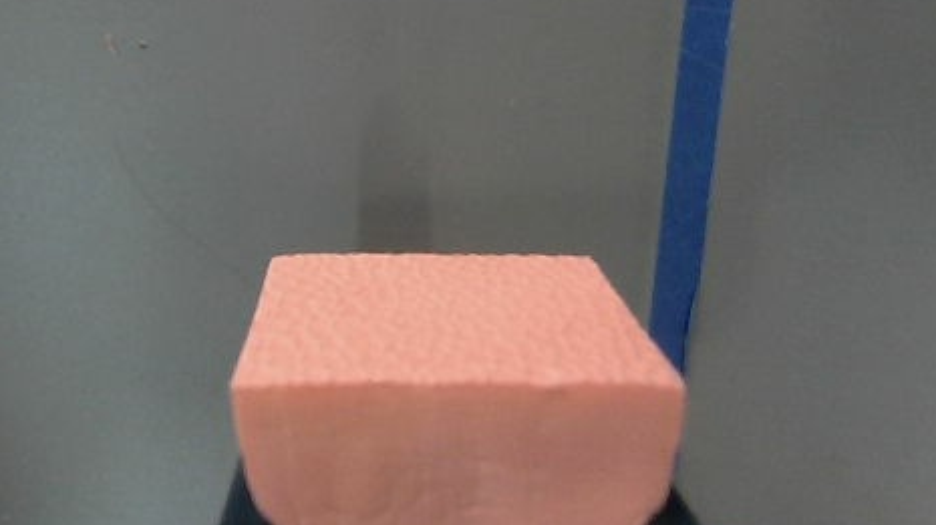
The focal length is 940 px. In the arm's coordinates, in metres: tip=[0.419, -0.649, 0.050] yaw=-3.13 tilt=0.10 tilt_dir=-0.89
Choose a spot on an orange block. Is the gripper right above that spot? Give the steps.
Orange block: pixel (459, 419)
Where the gripper would land: (441, 486)
Gap right in the picture ≈ 0.002 m
Gap up in the picture ≈ 0.024 m
Picture right, in the arm's axes = (cos(yaw), sin(yaw)) = (cos(-3.13), sin(-3.13)) = (-1.000, -0.012)
Picture up, in the arm's axes = (-sin(yaw), cos(yaw)) = (0.012, -1.000)
Move = gap right · picture right + gap up · picture up = 0.002 · (-1.000, -0.012) + 0.024 · (0.012, -1.000) = (-0.002, -0.024) m
New position = tip + move = (0.419, -0.649) + (-0.002, -0.024) = (0.417, -0.673) m
Length of the move = √((-0.002)² + (-0.024)²) = 0.024 m
Lined up (within 0.02 m)? 0.024 ≥ 0.02, so no
